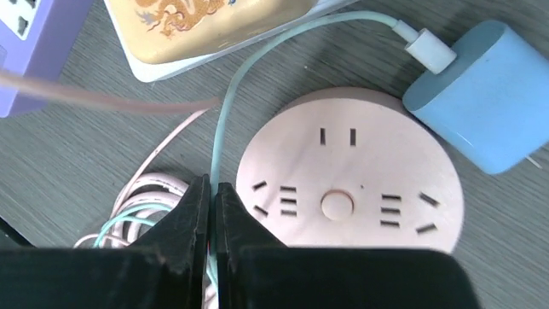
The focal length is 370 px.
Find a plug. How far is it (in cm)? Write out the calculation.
Location: (498, 104)
Edges: (454, 60), (541, 147)
Span in pixels = √((541 − 454)² + (147 − 60)²) = 123 px
Physical span ≈ 4.3 cm
Depth = focal length × physical span ÷ span in pixels = 370 × 4.3 ÷ 123 = 12.9 cm
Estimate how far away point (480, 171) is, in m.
0.168
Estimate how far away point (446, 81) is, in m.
0.138
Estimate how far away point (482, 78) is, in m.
0.131
